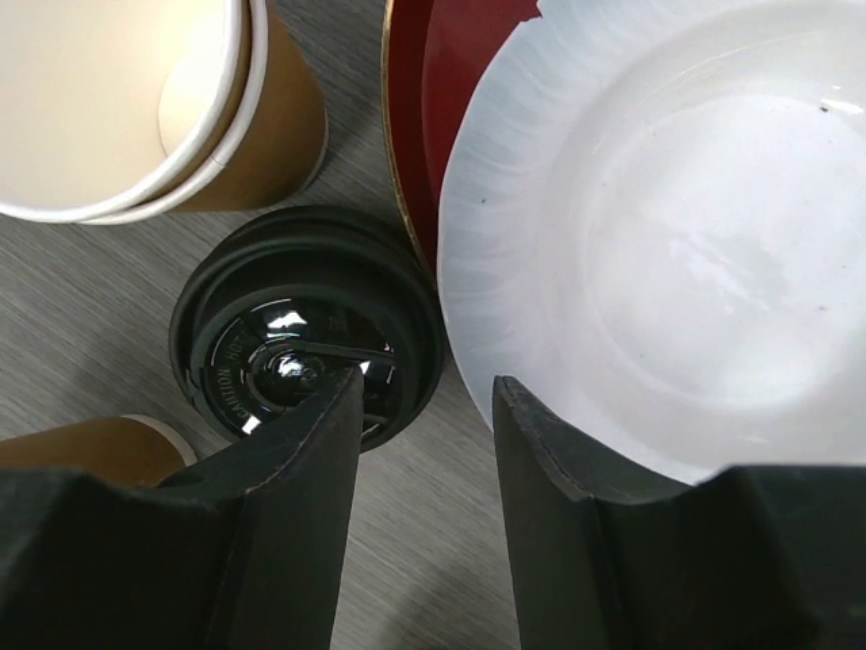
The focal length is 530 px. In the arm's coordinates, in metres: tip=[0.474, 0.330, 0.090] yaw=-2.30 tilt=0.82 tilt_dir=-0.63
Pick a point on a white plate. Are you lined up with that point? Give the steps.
White plate: pixel (677, 271)
Going straight down, the gripper lands at: (425, 388)
Error right in the picture ≈ 0.084 m
Error up in the picture ≈ 0.035 m
Picture right, in the arm's axes = (cos(yaw), sin(yaw)) = (cos(-2.30), sin(-2.30)) = (-0.666, -0.746)
Picture up, in the arm's axes = (-sin(yaw), cos(yaw)) = (0.746, -0.666)
Move = error right × picture right + error up × picture up = 0.084 × (-0.666, -0.746) + 0.035 × (0.746, -0.666) = (-0.030, -0.086) m
New position = tip + move = (0.474, 0.330) + (-0.030, -0.086) = (0.444, 0.244) m
Distance to move = √((-0.030)² + (-0.086)²) = 0.091 m
Lined up (within 0.02 m)? 0.091 ≥ 0.02, so no
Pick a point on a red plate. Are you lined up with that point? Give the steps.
Red plate: pixel (448, 95)
Going straight down, the gripper lands at: (425, 388)
Error right in the picture ≈ 0.001 m
Error up in the picture ≈ 0.101 m
Picture right, in the arm's axes = (cos(yaw), sin(yaw)) = (cos(-2.30), sin(-2.30)) = (-0.666, -0.746)
Picture up, in the arm's axes = (-sin(yaw), cos(yaw)) = (0.746, -0.666)
Move = error right × picture right + error up × picture up = 0.001 × (-0.666, -0.746) + 0.101 × (0.746, -0.666) = (0.075, -0.068) m
New position = tip + move = (0.474, 0.330) + (0.075, -0.068) = (0.549, 0.262) m
Distance to move = √(0.075² + (-0.068)²) = 0.101 m
Lined up (within 0.02 m)? 0.101 ≥ 0.02, so no
